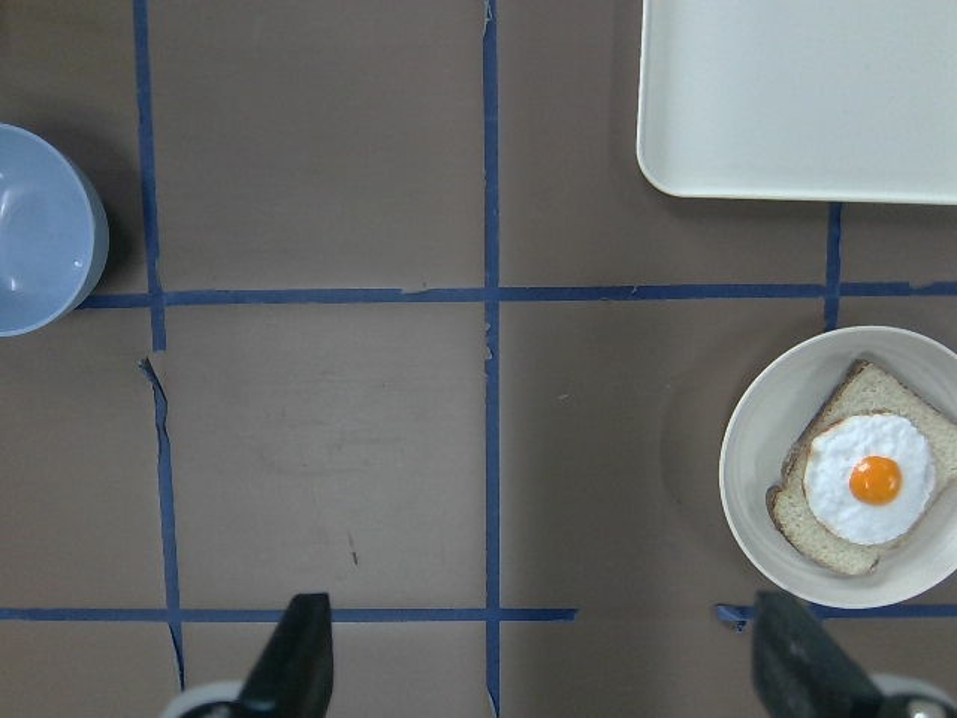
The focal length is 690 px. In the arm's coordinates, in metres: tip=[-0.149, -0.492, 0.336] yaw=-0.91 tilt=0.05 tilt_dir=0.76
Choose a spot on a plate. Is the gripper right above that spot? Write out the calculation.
Plate: pixel (748, 479)
Spot straight below the gripper: (506, 412)
Offset right in the image: about 0.172 m
Offset up in the image: about -0.051 m
Image right, in the arm's axes = (cos(yaw), sin(yaw)) = (cos(-0.91), sin(-0.91)) = (0.614, -0.790)
Image up, in the arm's axes = (-sin(yaw), cos(yaw)) = (0.790, 0.614)
Move = offset right * image right + offset up * image up = 0.172 * (0.614, -0.790) + (-0.051) * (0.790, 0.614) = (0.065, -0.167) m
Goal = tip + move = (-0.149, -0.492) + (0.065, -0.167) = (-0.084, -0.659) m
Distance to move = sqrt(0.065^2 + (-0.167)^2) = 0.179 m
Lined up (within 0.02 m)? 0.179 >= 0.02, so no
